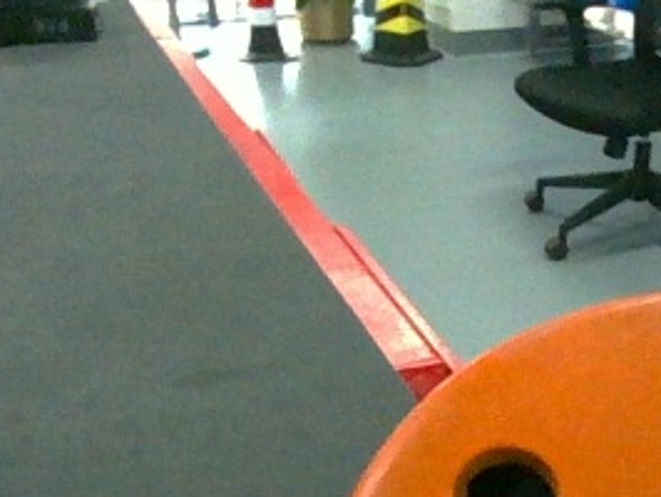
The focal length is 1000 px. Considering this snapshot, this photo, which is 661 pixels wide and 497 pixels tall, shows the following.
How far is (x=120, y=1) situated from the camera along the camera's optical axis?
1.64m

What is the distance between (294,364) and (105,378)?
0.10 metres

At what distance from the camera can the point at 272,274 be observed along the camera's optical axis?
2.335 ft

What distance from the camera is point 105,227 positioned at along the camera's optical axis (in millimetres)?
811

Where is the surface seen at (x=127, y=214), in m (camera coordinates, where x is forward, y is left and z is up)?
(0.832, 0.154, 0.023)

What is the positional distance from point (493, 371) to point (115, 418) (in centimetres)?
49.5

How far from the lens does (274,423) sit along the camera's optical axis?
1.765 feet

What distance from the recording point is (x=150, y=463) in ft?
1.68

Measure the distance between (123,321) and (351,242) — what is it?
0.18 metres

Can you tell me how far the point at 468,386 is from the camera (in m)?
0.08

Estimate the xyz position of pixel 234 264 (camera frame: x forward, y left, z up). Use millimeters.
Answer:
(733, 65, -13)

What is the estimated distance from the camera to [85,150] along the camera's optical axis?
38.68 inches

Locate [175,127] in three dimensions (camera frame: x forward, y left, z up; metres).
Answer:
(1.042, 0.146, 0.114)

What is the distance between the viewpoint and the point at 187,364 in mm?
604

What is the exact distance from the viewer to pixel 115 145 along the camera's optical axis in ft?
3.27
